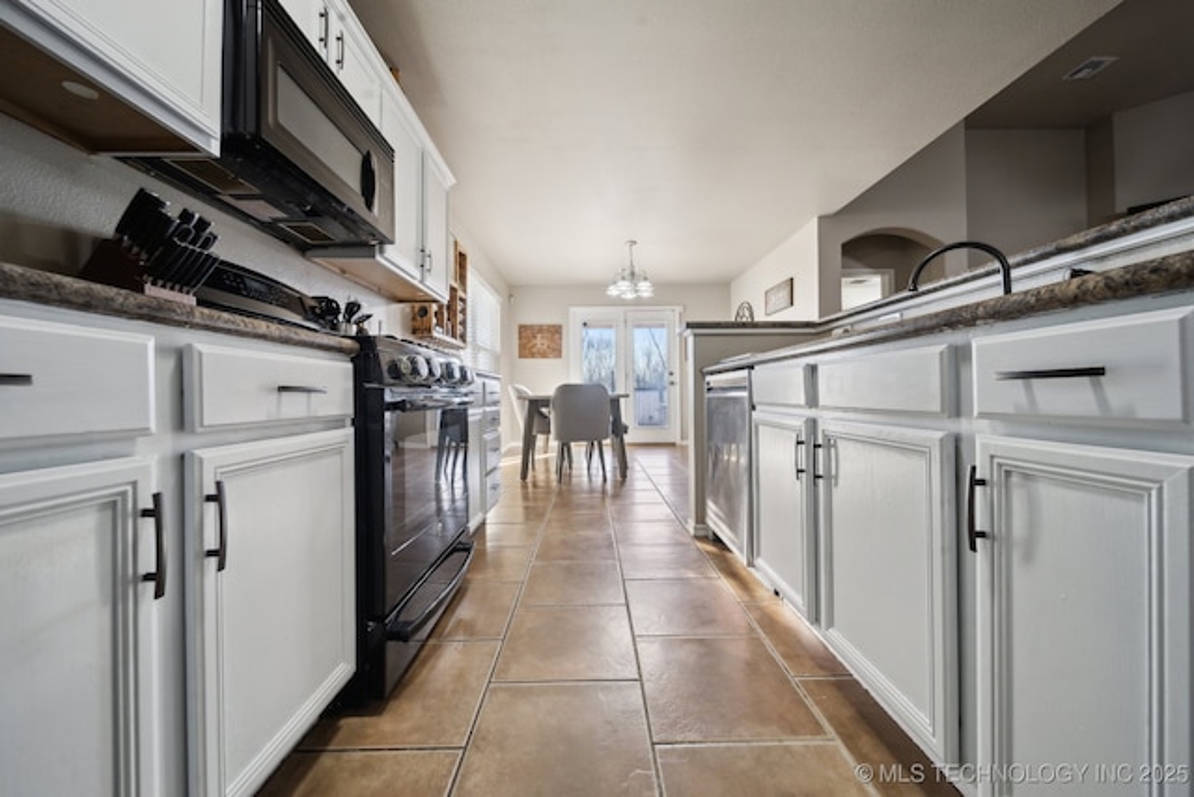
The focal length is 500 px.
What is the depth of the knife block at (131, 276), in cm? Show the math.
Endpoints: (79, 271), (195, 300)
Physical span ≈ 22.3 cm
Span in the image = √((195 − 79)² + (300 − 271)²) = 120 px
Depth = focal length × physical span / span in the image = 500 × 22.3 / 120 = 92.9 cm
